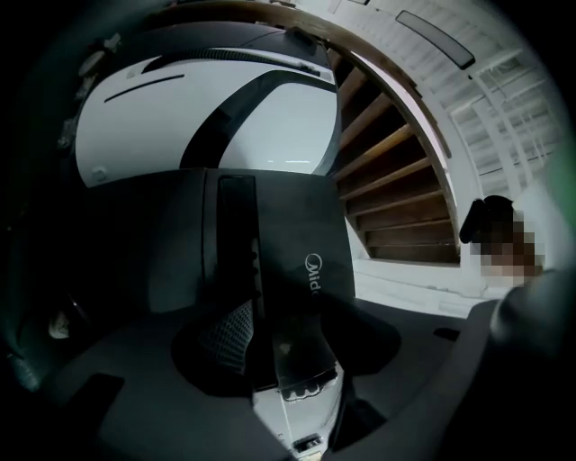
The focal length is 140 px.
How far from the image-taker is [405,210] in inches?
46.37

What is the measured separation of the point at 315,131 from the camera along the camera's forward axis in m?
0.334

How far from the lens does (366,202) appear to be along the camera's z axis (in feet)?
4.942

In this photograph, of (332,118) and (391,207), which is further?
(391,207)

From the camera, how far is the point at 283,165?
14.74 inches

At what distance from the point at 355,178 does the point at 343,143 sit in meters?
0.424

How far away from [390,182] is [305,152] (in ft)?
4.356

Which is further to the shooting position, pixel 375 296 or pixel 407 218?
pixel 375 296

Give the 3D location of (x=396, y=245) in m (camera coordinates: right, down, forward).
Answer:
(1.353, 0.255, 1.435)

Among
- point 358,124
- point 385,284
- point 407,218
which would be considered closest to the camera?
point 358,124

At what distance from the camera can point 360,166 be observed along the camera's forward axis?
131.1 centimetres

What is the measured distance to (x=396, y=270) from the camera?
140.2 cm

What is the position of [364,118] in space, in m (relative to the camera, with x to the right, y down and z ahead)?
(0.651, -0.921, 0.903)

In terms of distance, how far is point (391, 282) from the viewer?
4.819ft

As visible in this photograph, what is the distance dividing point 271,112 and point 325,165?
0.233 meters

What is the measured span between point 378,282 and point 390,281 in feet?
0.671

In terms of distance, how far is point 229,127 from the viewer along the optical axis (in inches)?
9.73

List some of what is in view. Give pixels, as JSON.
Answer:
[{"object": "detergent drawer", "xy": [301, 244]}]
